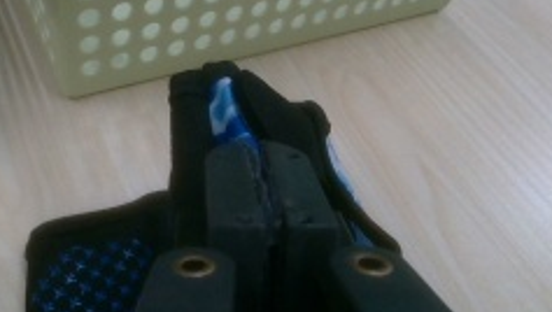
[request] Which of these is closer to the viewer: the spot at <157, 296> or the spot at <122, 54>?
[reply] the spot at <157, 296>
[request] In the actual world, the spot at <446, 203> is how far from the spot at <308, 36>, in inches?
[reply] ~4.8 inches
[request] Which of the spot at <308, 36> and the spot at <19, 103> is at the front, depth-wise?
[reply] the spot at <19, 103>
